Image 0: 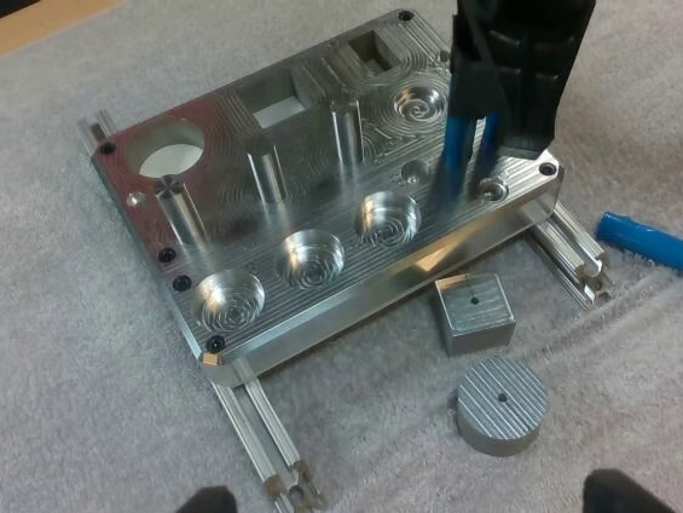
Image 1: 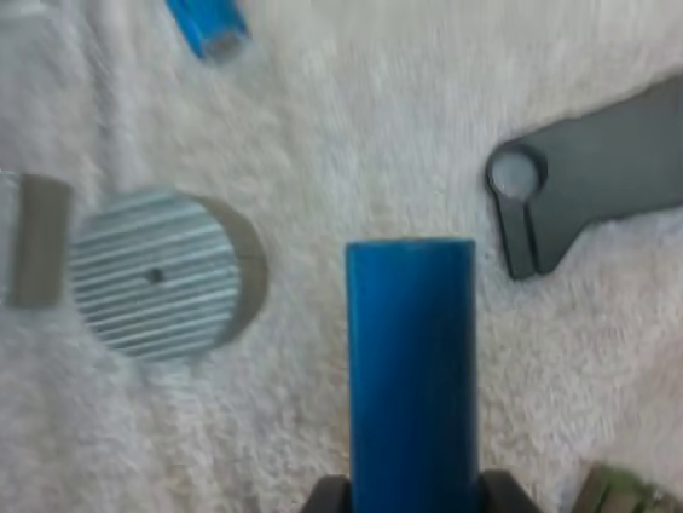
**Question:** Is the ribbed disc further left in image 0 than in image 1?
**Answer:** no

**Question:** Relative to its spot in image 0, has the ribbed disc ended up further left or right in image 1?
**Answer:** left

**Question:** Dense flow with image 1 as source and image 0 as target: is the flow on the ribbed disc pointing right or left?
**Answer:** right

